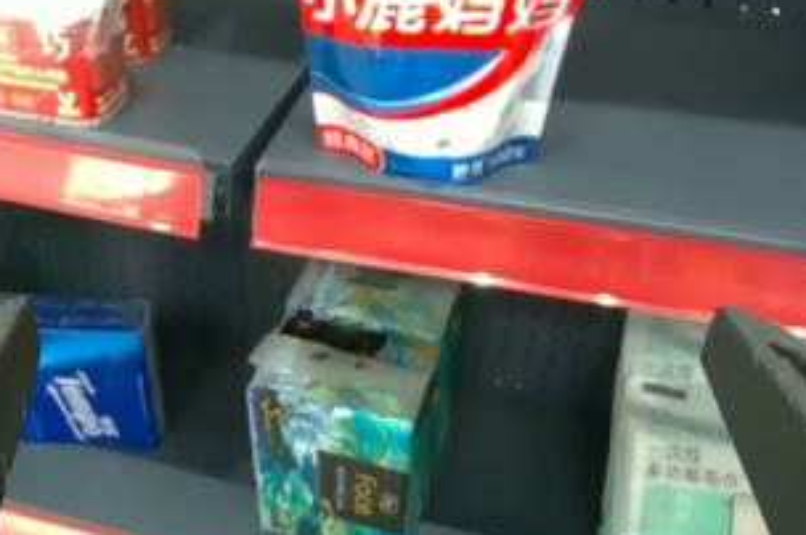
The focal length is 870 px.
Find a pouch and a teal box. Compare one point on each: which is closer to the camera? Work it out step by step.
Pouch: pixel (433, 14), depth ≈ 42.0 cm
Teal box: pixel (353, 425), depth ≈ 62.9 cm
Compare the depths: 42.0 < 62.9
Closer: pouch
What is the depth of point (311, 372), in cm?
63.0
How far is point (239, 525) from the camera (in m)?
0.759
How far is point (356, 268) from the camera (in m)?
0.726
